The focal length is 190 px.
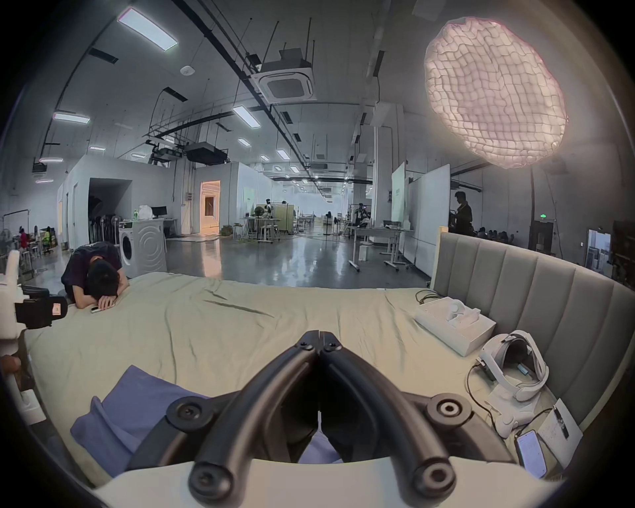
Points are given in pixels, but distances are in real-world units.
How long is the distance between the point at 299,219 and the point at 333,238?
59.99 inches

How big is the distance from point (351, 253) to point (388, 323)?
3957mm

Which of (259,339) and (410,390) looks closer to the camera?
(410,390)

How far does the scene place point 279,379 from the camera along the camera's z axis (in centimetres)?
6.3

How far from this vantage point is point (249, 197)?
7297 millimetres

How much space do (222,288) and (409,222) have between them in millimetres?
3926

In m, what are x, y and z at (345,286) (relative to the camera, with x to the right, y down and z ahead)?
(0.382, 0.432, 2.486)

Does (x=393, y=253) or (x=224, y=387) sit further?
(x=393, y=253)

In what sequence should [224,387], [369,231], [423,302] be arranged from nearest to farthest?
[224,387] → [423,302] → [369,231]

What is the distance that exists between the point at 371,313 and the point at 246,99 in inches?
219.40

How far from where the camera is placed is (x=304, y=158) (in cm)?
764.4

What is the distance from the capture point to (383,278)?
110.40 inches

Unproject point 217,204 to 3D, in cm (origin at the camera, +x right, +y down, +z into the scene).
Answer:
(-420.3, -210.3, 709.9)

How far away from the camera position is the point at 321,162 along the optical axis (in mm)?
7638

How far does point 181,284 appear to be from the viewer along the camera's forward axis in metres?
0.925

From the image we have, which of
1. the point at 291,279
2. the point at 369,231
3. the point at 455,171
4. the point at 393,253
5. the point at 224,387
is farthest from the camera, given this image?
the point at 455,171

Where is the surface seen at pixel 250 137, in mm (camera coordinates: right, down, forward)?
(-2673, -4719, 6356)

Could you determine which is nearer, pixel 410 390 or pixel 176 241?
pixel 410 390

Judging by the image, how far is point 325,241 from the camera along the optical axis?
6.101 metres

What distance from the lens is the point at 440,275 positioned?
0.942 m

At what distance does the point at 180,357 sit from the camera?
1.297 feet

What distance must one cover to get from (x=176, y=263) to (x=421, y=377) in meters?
4.026

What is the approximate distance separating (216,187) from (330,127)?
528.3 centimetres
